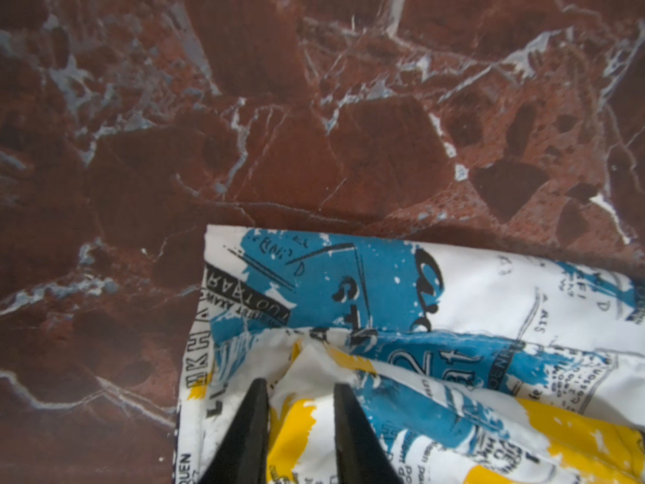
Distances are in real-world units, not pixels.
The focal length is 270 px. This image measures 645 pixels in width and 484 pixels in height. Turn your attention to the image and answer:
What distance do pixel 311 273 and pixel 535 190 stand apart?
0.098 m

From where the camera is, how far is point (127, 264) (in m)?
0.100

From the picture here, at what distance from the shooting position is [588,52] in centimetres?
11.1

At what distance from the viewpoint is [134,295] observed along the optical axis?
0.333 feet

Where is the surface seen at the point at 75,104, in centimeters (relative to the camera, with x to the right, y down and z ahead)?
(-8.8, -4.6, 9.0)

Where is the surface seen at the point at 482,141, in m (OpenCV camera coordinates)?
(0.062, -0.037, 0.111)

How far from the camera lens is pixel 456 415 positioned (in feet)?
0.300

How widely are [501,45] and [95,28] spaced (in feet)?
0.481

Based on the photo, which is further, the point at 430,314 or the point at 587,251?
the point at 587,251

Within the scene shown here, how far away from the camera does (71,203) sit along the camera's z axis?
94 millimetres

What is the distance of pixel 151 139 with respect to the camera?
95 millimetres

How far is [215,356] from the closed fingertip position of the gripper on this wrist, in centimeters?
3.3

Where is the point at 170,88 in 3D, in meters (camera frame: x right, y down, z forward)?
(-0.055, -0.051, 0.094)

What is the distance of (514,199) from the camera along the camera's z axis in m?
0.116

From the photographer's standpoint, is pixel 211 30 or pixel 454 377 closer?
pixel 211 30

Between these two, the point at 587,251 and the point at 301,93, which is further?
the point at 587,251

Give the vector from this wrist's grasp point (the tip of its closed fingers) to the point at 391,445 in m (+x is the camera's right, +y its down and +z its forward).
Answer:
(0.032, 0.018, 0.006)

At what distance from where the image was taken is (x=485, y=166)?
113 mm

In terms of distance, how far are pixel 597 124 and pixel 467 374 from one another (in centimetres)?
10.8

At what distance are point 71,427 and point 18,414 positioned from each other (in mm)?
21

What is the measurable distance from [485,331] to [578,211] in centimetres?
6.3

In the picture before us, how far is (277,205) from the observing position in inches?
4.10

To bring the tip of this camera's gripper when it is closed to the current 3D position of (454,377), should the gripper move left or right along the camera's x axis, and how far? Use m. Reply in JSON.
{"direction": "right", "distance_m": 0.061}

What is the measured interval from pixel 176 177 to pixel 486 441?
0.450ft

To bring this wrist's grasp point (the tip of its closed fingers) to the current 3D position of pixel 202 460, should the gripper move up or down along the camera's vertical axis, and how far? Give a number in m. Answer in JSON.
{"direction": "down", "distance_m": 0.030}
